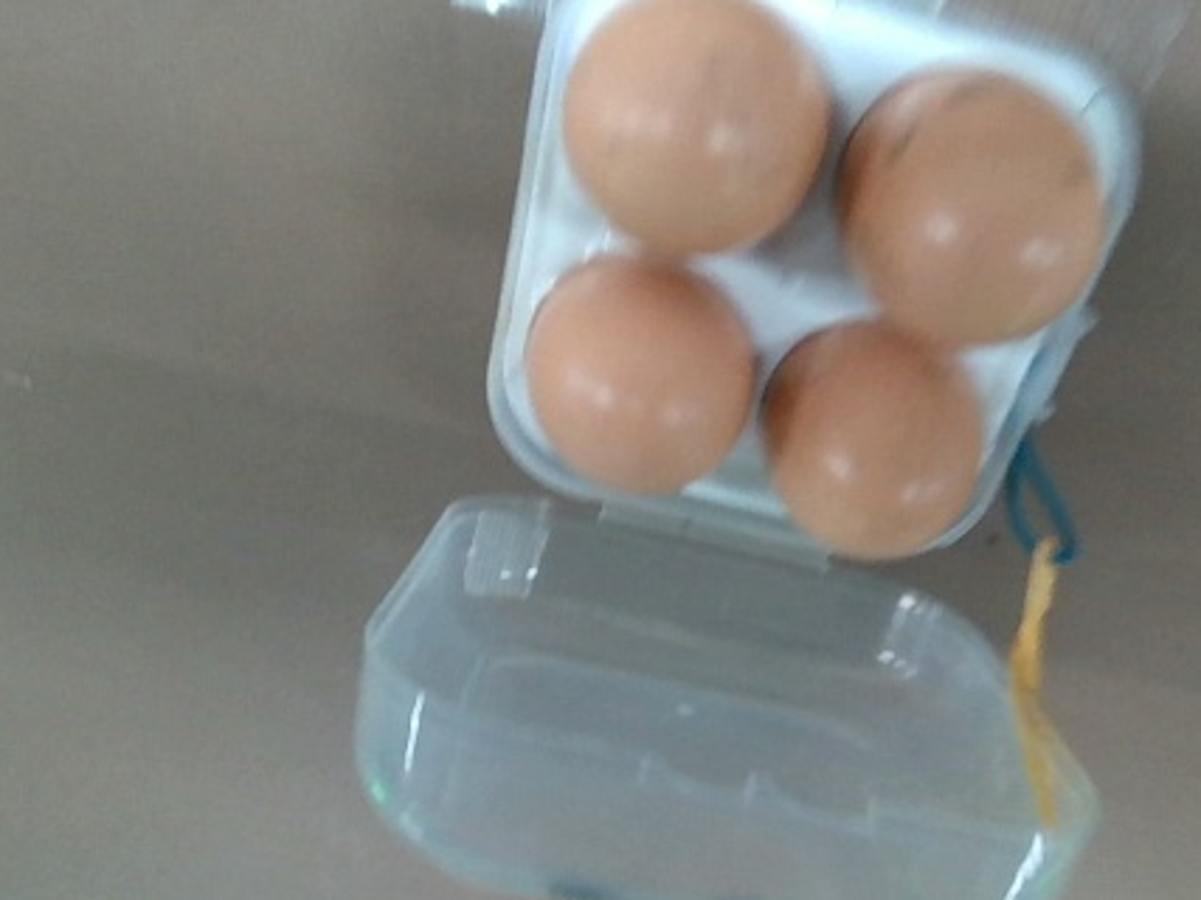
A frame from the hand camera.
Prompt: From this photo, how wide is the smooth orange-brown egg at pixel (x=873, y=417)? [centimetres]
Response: 3.8

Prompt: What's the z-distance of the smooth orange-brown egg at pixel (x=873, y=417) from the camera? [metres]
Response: 0.193

